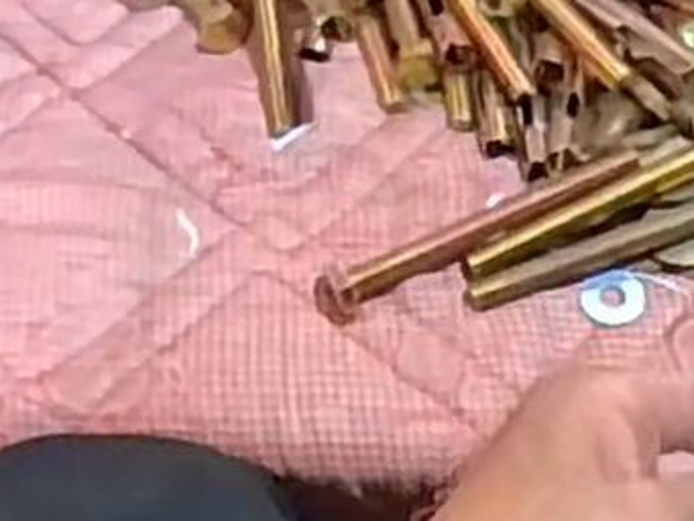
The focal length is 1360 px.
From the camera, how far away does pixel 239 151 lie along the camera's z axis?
46.5cm

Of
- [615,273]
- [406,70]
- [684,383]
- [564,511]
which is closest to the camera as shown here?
[564,511]

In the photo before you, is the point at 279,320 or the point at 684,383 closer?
the point at 684,383

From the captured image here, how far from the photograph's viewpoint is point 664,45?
0.449m

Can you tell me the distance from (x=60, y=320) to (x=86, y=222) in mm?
39

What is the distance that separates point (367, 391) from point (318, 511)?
1.76 inches

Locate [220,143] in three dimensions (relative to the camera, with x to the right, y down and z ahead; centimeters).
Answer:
(-4.2, -3.9, 46.8)

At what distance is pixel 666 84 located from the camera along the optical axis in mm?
447

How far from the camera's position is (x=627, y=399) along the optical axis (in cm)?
34.3

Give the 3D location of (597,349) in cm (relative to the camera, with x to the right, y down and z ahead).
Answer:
(7.6, 2.7, 40.7)

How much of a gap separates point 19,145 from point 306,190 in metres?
0.100

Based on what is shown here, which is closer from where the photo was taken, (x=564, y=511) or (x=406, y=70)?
(x=564, y=511)

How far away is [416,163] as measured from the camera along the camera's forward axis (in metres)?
0.455

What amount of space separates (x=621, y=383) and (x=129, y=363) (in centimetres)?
15.1

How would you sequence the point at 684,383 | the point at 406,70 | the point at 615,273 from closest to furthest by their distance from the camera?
1. the point at 684,383
2. the point at 615,273
3. the point at 406,70

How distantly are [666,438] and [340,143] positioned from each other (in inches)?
6.38

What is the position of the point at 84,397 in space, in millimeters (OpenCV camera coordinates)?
(-76, 40, 406)

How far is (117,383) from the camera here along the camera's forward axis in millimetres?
408

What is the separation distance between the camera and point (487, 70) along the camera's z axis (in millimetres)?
460

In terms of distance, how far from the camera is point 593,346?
1.337 feet

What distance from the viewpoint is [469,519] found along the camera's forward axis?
0.311 m

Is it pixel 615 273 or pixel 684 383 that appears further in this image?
pixel 615 273

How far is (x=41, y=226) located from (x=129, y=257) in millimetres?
32
